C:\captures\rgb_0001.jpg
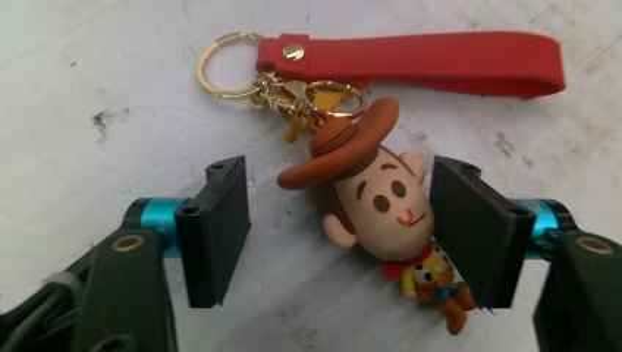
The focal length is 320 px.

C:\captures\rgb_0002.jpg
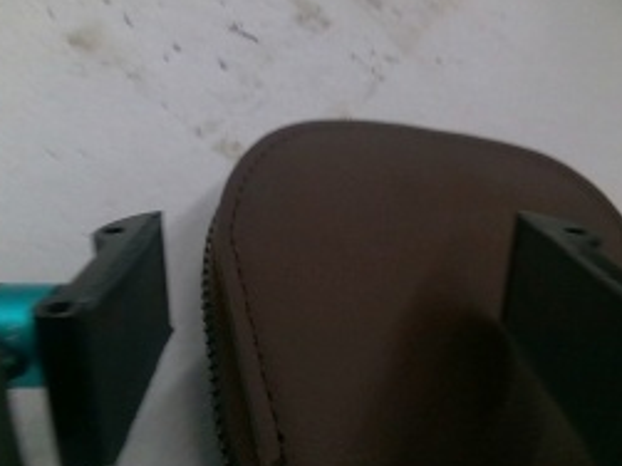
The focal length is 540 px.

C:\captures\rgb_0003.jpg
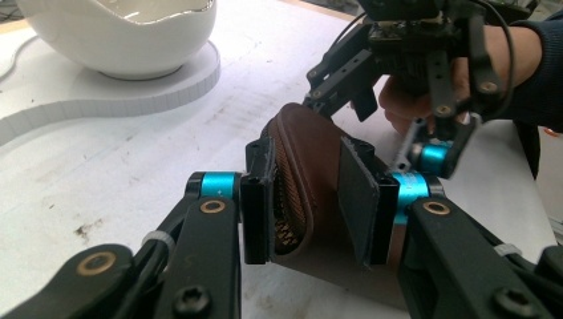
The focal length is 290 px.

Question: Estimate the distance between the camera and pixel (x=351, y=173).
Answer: About 96 millimeters

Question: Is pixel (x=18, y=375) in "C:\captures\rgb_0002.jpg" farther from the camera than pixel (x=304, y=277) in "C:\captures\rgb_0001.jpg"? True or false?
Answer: False

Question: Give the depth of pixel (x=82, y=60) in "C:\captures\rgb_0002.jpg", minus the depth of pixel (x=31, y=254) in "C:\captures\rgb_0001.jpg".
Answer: 42 millimeters

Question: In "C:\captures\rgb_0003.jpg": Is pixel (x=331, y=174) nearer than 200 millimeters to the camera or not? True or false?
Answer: True

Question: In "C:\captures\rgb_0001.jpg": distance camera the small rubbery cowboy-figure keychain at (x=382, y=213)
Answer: About 86 millimeters

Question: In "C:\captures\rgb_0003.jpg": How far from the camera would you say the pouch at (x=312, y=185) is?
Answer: About 111 millimeters

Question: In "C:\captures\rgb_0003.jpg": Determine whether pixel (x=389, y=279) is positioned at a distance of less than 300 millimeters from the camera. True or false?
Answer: True

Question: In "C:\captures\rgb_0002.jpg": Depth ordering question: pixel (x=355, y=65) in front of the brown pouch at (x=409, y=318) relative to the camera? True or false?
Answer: False

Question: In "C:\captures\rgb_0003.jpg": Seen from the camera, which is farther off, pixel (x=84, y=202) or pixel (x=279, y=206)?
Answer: Pixel (x=84, y=202)

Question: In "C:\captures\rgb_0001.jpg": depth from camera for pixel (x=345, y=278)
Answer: About 103 millimeters

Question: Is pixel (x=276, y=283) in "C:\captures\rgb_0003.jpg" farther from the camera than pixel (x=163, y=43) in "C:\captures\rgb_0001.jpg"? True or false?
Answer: True

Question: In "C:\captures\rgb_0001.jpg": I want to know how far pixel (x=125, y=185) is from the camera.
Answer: About 107 millimeters

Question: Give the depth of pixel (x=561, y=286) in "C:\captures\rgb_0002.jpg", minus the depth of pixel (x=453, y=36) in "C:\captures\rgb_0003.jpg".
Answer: -77 millimeters

